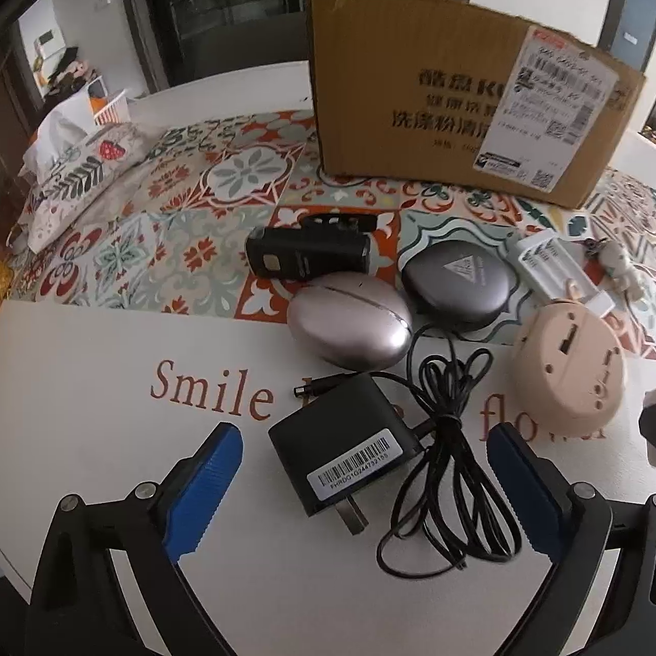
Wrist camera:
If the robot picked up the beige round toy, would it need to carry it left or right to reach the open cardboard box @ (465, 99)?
left
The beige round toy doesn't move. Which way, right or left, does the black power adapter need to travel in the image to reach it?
right
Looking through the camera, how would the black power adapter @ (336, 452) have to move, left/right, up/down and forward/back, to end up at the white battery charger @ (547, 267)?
right: 0.137 m; up: 0.093 m; forward: 0.070 m
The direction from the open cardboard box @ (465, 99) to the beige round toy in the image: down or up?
down
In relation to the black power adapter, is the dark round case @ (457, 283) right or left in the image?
right
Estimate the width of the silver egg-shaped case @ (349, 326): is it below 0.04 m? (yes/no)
no
